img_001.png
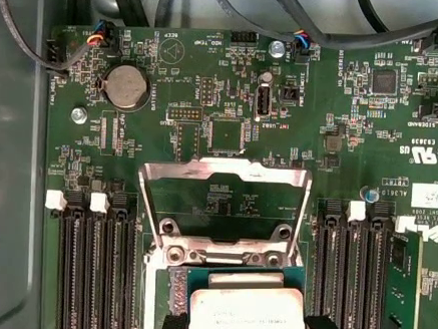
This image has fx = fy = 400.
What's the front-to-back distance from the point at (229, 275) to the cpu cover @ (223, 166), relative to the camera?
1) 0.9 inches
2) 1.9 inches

2)

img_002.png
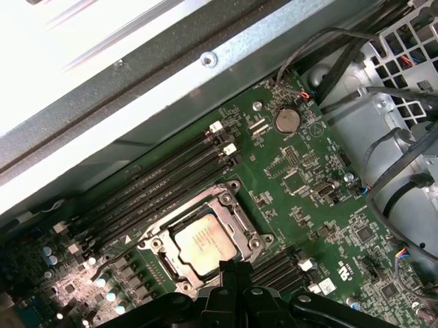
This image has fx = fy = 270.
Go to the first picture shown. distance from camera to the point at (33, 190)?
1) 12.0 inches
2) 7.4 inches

2)

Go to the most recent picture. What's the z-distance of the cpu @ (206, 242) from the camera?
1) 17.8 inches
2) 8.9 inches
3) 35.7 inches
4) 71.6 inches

2)

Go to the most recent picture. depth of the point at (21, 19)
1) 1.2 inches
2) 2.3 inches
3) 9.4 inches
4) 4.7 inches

3)

